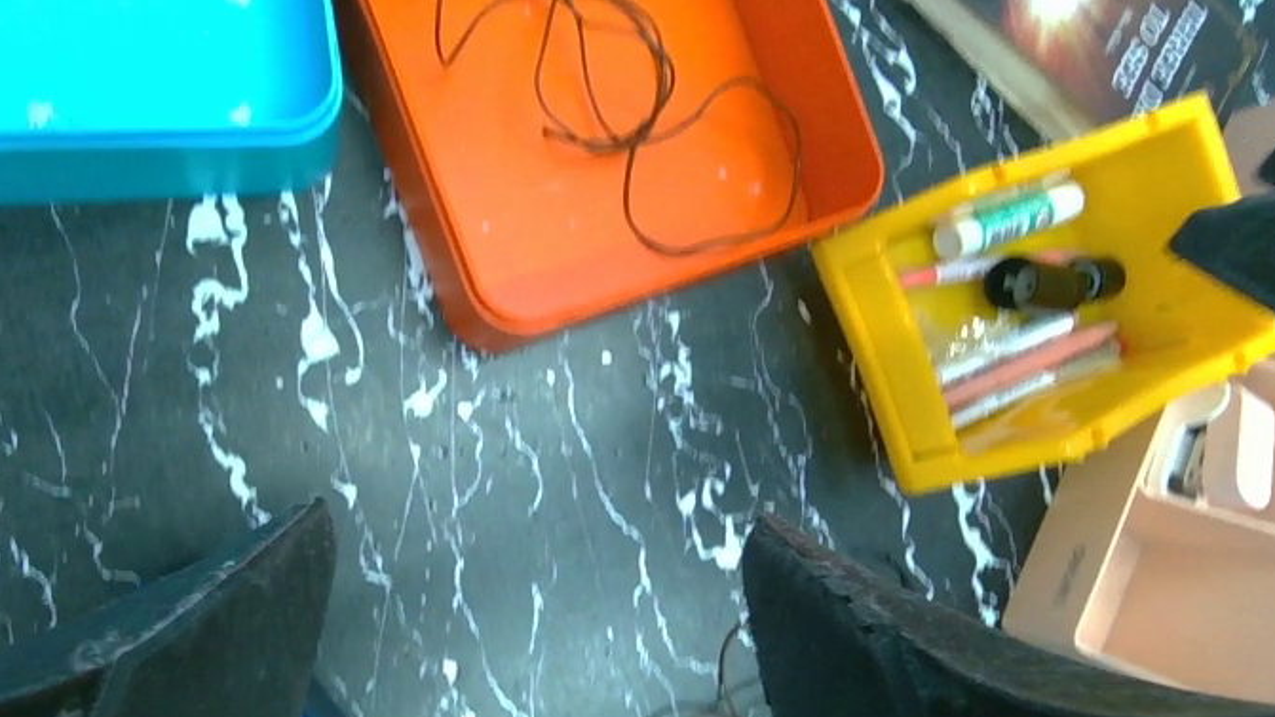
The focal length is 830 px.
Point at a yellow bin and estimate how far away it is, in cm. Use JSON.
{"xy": [1148, 164], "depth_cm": 38.0}
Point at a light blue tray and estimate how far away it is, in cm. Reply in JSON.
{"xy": [18, 78], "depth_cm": 30.7}
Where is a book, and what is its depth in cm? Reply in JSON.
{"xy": [1099, 35], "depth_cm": 43.5}
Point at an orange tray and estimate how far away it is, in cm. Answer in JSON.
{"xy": [538, 259], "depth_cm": 35.4}
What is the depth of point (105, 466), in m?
0.306
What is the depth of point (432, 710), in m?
0.331
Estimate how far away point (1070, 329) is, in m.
0.414
